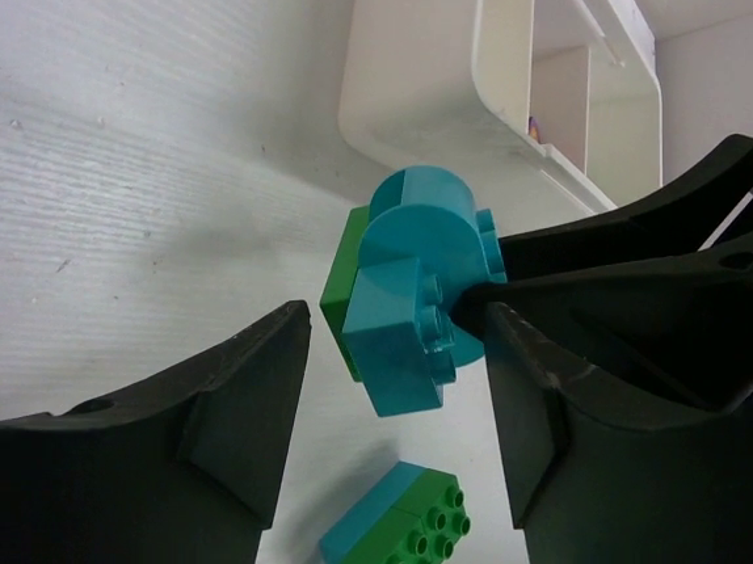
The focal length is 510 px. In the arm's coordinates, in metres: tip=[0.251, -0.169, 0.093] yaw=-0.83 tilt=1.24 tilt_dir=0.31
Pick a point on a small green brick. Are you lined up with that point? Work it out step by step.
Small green brick: at (336, 294)
Where the gripper would land if lowered vertically: (402, 312)
Error right in the picture ≈ -0.014 m
Error up in the picture ≈ 0.005 m
Picture right, in the arm's axes = (cos(yaw), sin(yaw)) = (cos(-0.83), sin(-0.83)) = (0.675, -0.738)
Picture up, in the arm's axes = (-sin(yaw), cos(yaw)) = (0.738, 0.675)
Move = error right · picture right + error up · picture up = -0.014 · (0.675, -0.738) + 0.005 · (0.738, 0.675) = (-0.006, 0.014) m
Target = tip + move = (0.251, -0.169) + (-0.006, 0.014) = (0.245, -0.155) m
Length of the move = √((-0.006)² + 0.014²) = 0.015 m
Lined up (within 0.02 m)? 0.015 < 0.02, so yes
